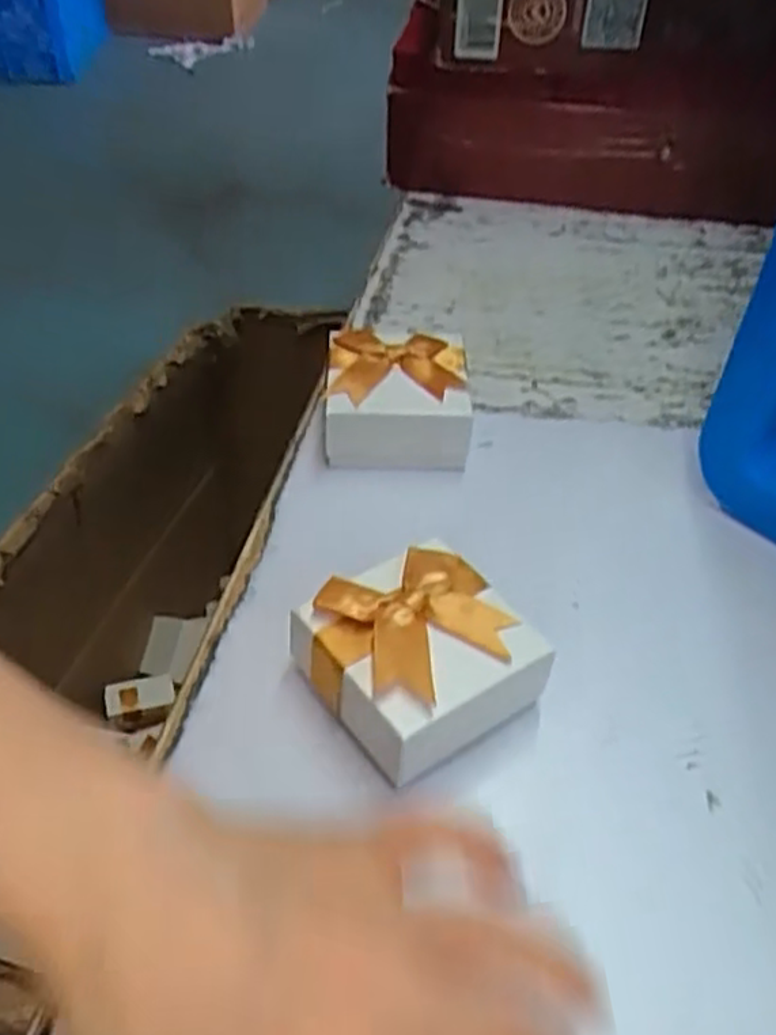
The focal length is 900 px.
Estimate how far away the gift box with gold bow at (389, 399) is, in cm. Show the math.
Endpoints: (324, 406), (472, 406)
Physical size ~ 7.4 cm
Size in pixels = 472 - 324 = 148 px
Distance = focal length * physical size / size in pixels = 900 * 7.4 / 148 = 45.0 cm
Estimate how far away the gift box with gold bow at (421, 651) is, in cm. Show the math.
Endpoints: (333, 575), (474, 741)
Physical size ~ 8.1 cm
Size in pixels = sqrt((474 - 333)**2 + (741 - 575)**2) = 218 px
Distance = focal length * physical size / size in pixels = 900 * 8.1 / 218 = 33.4 cm
